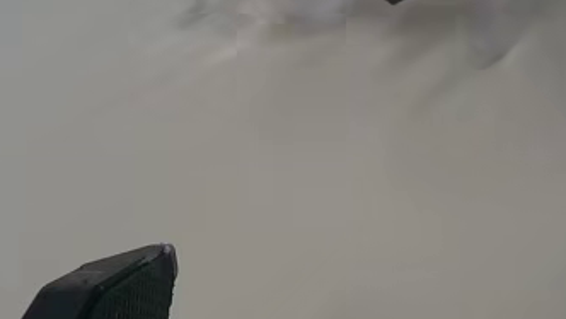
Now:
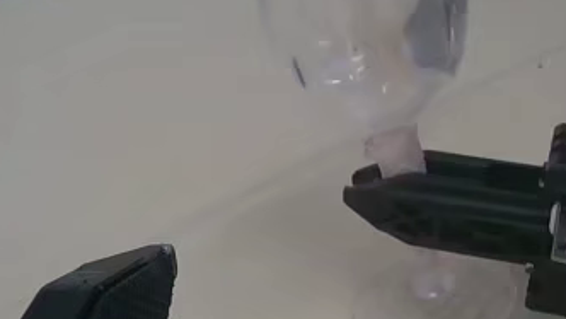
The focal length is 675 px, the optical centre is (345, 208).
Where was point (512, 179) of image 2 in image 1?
moved
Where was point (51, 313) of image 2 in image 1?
on the gripper
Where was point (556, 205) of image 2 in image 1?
moved
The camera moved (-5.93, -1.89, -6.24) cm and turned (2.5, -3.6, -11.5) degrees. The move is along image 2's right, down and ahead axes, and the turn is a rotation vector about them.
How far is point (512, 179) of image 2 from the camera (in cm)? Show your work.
Same point in image 1: it moved, so can't triangulate
Depth ≈ 23.2 cm
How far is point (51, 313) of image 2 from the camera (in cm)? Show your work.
Same point in image 1: it moves with the camera, so can't triangulate
Depth ≈ 7.3 cm
